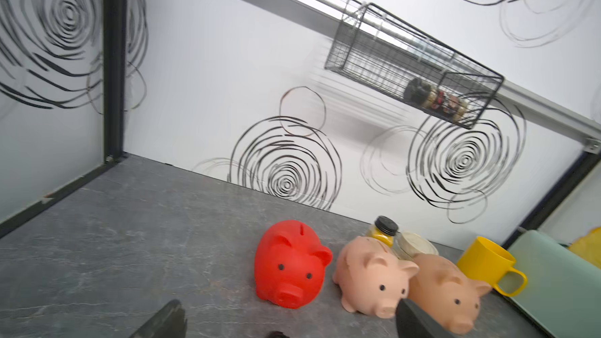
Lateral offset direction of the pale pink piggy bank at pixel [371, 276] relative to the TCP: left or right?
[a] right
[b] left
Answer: [a]
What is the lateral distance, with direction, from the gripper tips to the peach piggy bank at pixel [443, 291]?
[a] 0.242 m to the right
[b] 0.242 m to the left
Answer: [a]
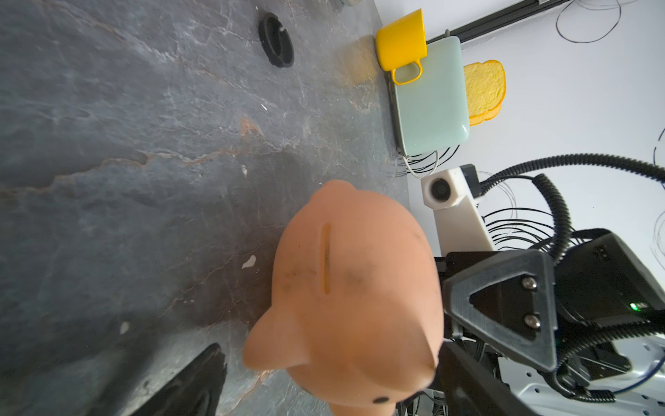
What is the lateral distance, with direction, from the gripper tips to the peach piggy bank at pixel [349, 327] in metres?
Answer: 0.008 m to the right.
